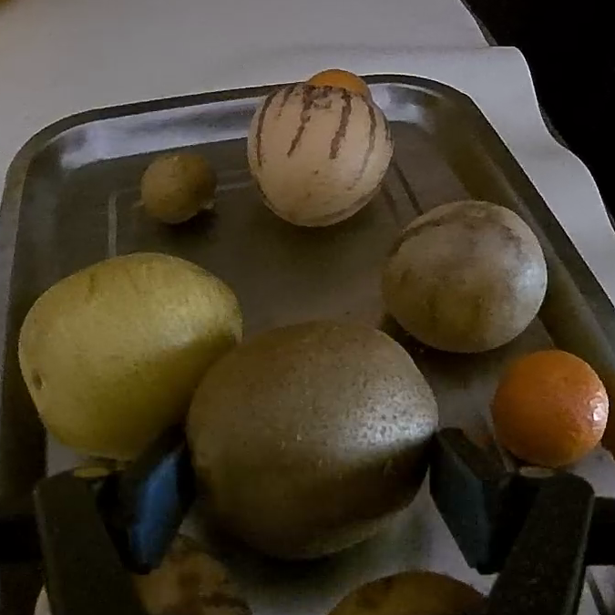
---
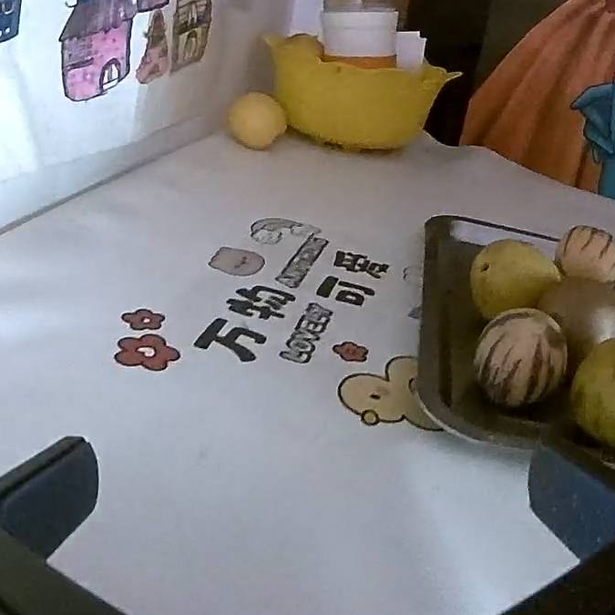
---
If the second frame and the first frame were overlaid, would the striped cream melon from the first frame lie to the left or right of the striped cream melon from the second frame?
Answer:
Left.
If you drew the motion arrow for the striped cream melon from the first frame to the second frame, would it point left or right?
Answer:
Right.
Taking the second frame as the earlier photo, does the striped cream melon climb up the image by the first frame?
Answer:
Yes.
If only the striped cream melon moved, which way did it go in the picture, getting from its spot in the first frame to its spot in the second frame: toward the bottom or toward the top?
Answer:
Toward the bottom.
